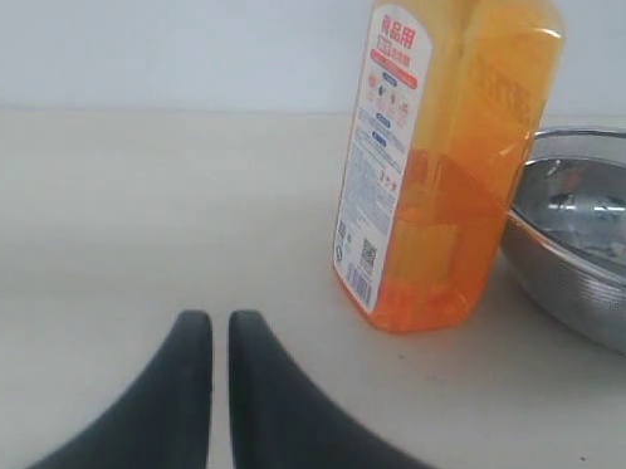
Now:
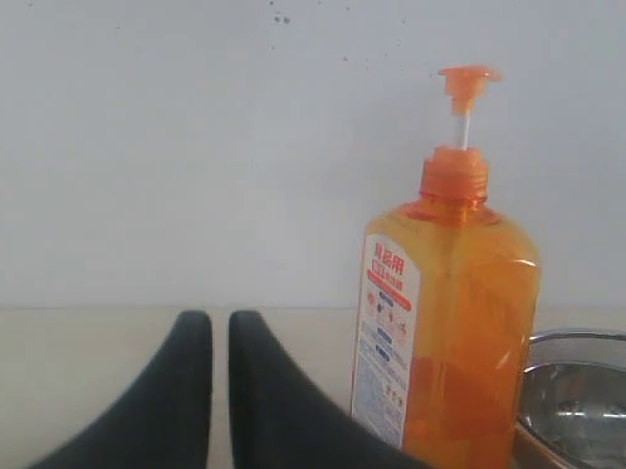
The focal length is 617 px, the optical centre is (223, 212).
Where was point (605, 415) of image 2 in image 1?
[595, 209]
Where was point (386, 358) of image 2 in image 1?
[383, 144]
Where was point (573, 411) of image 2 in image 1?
[565, 205]
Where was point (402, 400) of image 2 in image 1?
[396, 186]
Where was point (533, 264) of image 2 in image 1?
[557, 35]
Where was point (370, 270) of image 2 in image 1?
[374, 50]
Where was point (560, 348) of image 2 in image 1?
[559, 145]
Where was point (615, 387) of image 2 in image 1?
[611, 182]
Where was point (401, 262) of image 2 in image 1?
[412, 33]
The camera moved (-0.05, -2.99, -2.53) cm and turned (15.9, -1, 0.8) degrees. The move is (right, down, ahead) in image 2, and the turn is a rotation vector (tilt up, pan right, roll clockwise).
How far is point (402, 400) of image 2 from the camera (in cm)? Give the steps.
Same point in image 1: (396, 186)
Lens distortion: small
With the camera's turn undone = (396, 186) rotated by (-15.9, 1, -0.8) degrees = (413, 358)
Parallax in y = 358 − 400 = -42 px
Pixels from centre = 358 − 212 = 146 px
Depth = (focal length × move down − pixels from centre × move ahead) ÷ parallax = (617 × (-2.99) − 146 × (-2.53)) ÷ (-42) = (-1844.83 − (-369.38)) ÷ (-42) = -1475.45 ÷ (-42) = 35.1 cm
